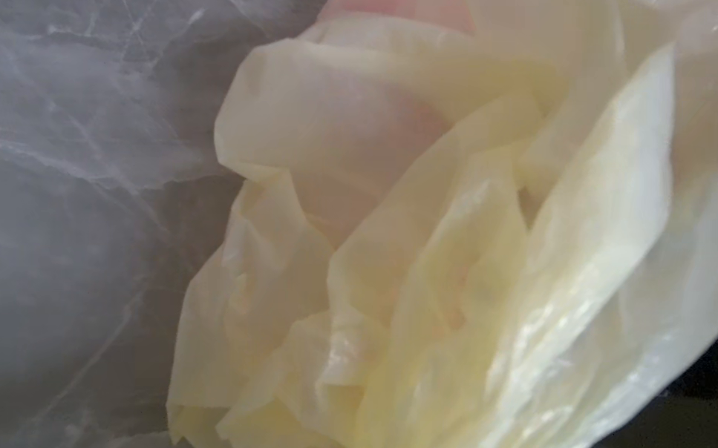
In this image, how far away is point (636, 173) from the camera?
7.9 cm

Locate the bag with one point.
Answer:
(485, 249)

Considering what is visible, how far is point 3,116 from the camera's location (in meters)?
0.158

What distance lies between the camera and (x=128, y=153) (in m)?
0.179

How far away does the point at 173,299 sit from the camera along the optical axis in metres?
0.171

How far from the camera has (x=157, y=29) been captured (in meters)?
0.204

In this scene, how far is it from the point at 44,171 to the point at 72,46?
4.6 cm

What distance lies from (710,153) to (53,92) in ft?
0.600

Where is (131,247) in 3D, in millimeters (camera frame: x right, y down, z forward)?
(-77, 8, 168)

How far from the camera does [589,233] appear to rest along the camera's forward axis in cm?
7.6

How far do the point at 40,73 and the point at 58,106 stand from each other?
11 millimetres

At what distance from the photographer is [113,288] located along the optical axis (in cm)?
16.0

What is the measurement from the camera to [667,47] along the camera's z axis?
81 mm

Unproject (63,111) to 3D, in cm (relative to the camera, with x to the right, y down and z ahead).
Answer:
(-9.8, -3.4, 17.0)
